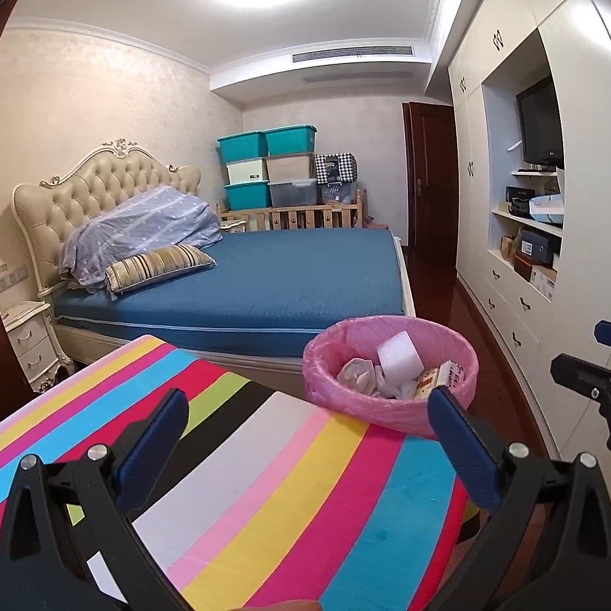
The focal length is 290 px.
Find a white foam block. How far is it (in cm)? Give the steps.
Position in the image: (402, 365)
Endpoints: (388, 339), (408, 380)
Span in the image = √((408 - 388)² + (380 - 339)²) = 46 px
True span ≈ 7.6 cm
Depth = focal length · true span / span in the image = 290 · 7.6 / 46 = 47.9 cm
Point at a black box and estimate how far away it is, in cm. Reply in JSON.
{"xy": [537, 245], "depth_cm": 110.9}
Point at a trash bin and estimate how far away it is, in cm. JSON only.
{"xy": [352, 338], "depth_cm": 49.0}
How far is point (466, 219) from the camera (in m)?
2.288
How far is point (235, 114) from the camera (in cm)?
355.2
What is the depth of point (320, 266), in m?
1.333
